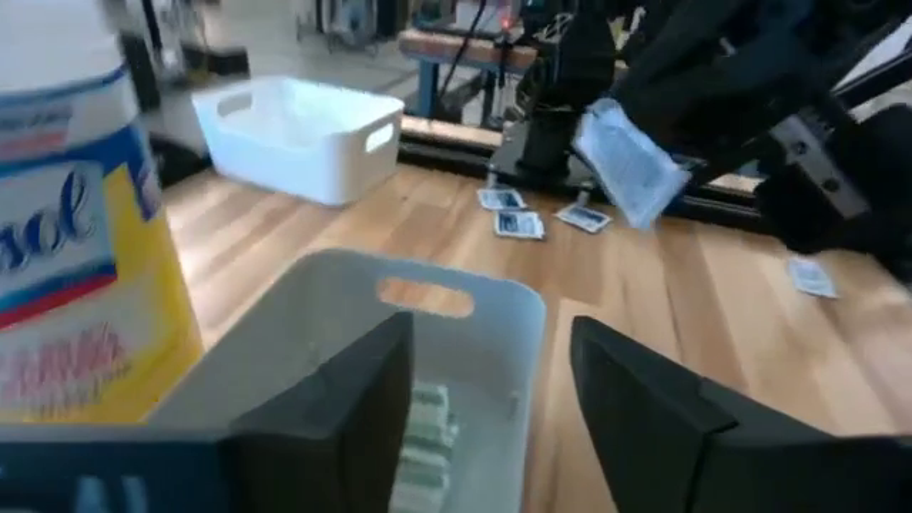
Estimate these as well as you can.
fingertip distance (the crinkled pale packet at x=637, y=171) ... 115 millimetres
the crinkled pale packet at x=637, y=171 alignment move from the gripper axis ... 62 millimetres to the right, 25 millimetres up
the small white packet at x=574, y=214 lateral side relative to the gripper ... right
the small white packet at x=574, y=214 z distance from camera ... 513 millimetres
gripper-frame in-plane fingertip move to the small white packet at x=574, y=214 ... 117 millimetres to the right, 73 millimetres down
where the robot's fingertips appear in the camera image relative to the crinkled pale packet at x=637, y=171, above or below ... below
